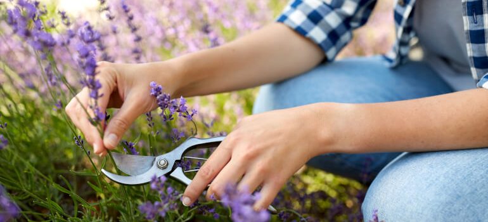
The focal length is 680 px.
The distance from the camera to the pruning shears at 161,164 comes out to 71.9 centimeters.
